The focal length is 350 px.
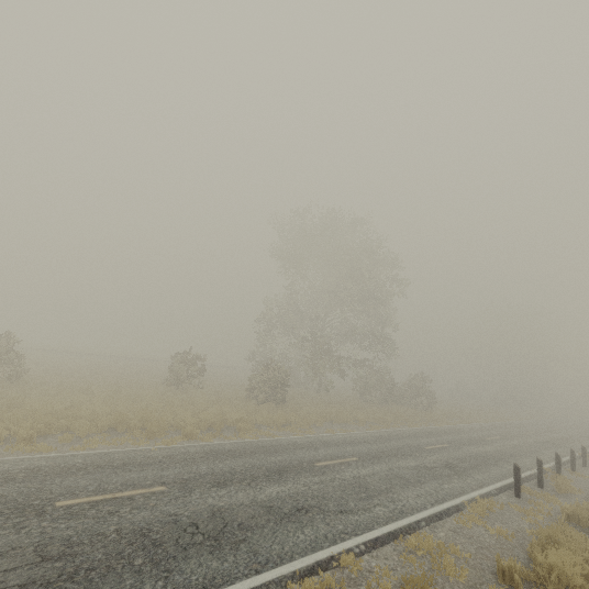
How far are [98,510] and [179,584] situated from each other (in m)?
2.66

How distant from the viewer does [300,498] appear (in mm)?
8993

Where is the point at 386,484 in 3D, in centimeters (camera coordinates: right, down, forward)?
(279, 578, 1100)

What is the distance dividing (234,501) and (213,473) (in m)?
1.82

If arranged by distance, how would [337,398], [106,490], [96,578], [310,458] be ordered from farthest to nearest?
[337,398], [310,458], [106,490], [96,578]

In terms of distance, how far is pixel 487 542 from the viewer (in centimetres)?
858

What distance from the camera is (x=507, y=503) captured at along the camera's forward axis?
11423 mm

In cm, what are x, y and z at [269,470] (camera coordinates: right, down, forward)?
(-74, 523, 1063)

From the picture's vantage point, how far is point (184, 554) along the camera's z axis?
607 cm

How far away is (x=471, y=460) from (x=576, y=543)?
8.17 m

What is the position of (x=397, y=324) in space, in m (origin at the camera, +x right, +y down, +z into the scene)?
(8.79, 2.62, 30.36)

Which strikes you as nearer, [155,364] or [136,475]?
[136,475]

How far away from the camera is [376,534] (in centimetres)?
786

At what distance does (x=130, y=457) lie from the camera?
10.4 meters

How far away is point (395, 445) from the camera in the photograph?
16.4 m

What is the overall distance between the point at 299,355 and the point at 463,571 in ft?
101

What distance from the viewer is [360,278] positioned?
32.3 metres

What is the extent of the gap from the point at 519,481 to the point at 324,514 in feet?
26.1

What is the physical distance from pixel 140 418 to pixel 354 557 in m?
10.9

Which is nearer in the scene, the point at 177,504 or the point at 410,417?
the point at 177,504

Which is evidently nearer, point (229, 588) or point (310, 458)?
point (229, 588)

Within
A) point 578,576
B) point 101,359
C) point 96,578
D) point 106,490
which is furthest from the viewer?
point 101,359

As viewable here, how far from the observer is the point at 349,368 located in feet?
109
